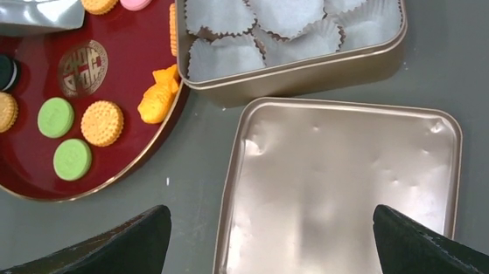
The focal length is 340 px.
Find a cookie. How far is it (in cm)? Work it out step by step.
Location: (101, 123)
Edge pixels: (102, 100), (102, 147)
Size in the image = 147 - 100 = 47 px
Real size ≈ 4.9 cm
Distance from the camera = focal length * real size / size in the image = 340 * 4.9 / 47 = 35.4 cm
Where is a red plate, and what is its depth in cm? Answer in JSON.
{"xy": [31, 160], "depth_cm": 37.9}
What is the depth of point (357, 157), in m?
0.292
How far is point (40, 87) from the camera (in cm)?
39.3
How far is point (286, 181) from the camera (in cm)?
30.5
